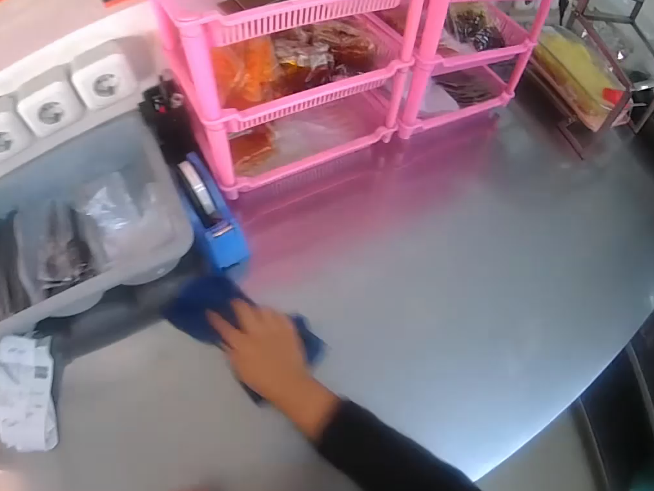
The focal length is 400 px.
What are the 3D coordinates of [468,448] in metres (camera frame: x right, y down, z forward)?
(0.243, 0.307, 0.545)

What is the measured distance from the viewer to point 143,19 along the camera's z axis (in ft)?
1.45

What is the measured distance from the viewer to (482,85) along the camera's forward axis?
2.355ft

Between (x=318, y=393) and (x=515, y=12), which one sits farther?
(x=515, y=12)

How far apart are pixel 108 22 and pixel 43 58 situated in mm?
101

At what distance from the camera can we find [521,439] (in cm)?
54.4

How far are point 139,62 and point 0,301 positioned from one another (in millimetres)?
436

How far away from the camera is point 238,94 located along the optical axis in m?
0.47

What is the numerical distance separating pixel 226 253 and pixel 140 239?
0.396 feet

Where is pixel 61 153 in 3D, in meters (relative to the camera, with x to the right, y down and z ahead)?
(-0.453, -0.176, 0.572)

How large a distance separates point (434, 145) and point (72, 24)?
0.65 meters

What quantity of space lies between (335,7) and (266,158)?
0.992ft

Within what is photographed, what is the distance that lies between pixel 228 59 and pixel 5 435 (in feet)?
1.98

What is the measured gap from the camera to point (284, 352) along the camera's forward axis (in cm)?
45.5

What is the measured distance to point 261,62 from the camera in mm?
459

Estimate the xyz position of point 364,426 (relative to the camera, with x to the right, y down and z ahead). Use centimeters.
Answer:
(4.9, 19.7, 40.9)

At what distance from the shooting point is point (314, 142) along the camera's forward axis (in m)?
0.68

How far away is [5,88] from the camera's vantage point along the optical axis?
384 millimetres

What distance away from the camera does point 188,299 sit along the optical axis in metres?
0.51
